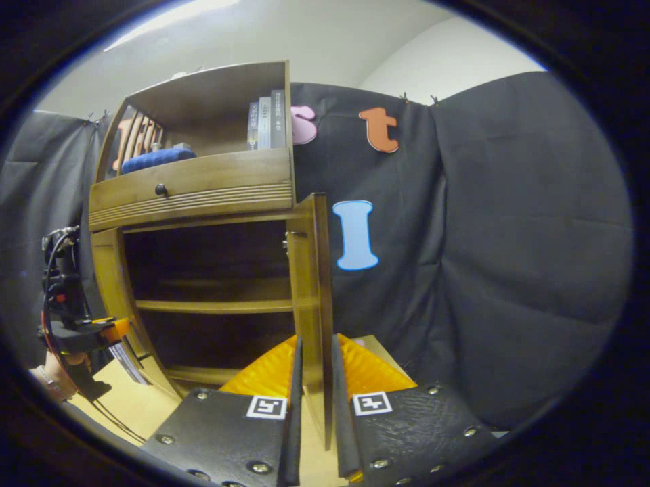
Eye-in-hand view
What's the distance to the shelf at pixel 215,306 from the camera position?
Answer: 16.8 inches or so.
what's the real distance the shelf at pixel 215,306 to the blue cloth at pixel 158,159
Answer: roughly 16.5 inches
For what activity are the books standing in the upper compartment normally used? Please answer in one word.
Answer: Reading
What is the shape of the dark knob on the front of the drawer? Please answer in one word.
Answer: Round
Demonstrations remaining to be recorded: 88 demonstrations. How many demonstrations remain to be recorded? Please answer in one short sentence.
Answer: There are 88 demonstrations remaining to be recorded.
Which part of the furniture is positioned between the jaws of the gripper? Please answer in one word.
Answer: Door
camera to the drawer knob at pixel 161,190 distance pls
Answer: Approximately 13.3 inches.
